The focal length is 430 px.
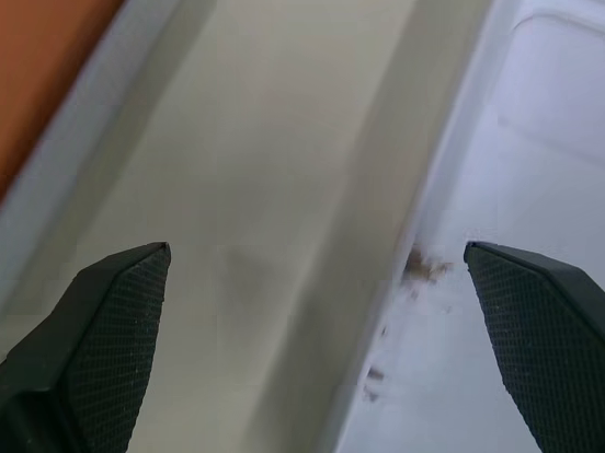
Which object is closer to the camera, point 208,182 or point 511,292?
point 511,292

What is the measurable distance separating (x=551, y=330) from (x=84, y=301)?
76 millimetres

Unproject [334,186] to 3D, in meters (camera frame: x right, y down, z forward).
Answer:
(0.010, -0.012, 0.136)

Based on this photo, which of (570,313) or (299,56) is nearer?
(570,313)

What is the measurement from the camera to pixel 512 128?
0.139m

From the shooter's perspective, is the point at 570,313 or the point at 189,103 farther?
the point at 189,103

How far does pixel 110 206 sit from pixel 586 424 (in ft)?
0.398

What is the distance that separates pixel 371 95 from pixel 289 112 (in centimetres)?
2.7

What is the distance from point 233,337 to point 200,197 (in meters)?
0.043

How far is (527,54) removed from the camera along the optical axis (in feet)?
0.473

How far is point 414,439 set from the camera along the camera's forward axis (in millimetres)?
118

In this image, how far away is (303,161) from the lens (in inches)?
5.40

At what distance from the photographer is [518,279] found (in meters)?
0.083

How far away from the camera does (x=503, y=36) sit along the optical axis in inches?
5.74

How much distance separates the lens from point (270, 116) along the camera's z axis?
0.139 m

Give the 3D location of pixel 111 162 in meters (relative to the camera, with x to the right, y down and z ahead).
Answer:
(-0.058, -0.020, 0.129)

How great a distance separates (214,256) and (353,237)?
0.042 m

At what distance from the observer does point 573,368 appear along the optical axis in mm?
68

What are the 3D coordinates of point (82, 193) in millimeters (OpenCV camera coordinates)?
(-65, -10, 125)

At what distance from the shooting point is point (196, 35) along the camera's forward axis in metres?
0.141

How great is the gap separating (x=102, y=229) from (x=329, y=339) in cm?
7.4
